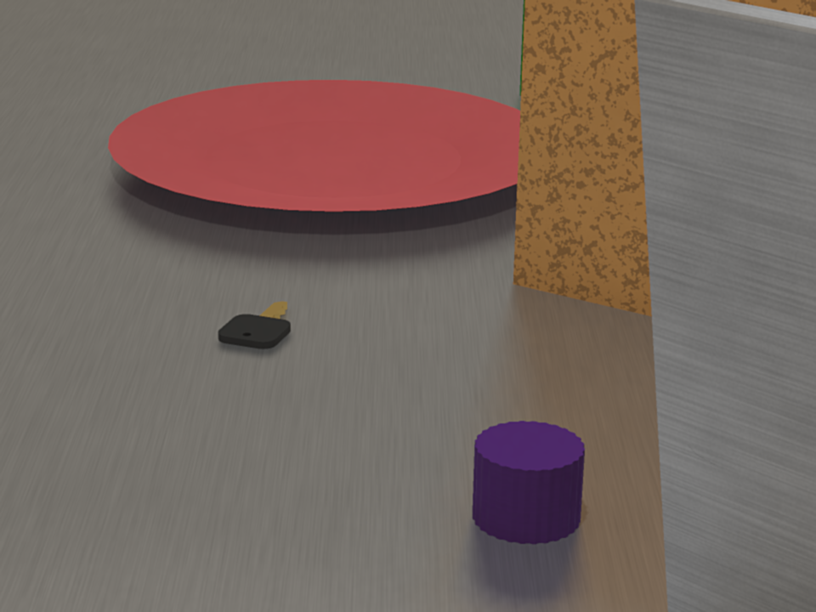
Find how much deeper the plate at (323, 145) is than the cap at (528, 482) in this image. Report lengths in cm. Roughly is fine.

~44 cm

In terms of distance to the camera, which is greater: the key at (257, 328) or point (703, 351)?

The key at (257, 328)

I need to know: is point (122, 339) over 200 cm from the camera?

No

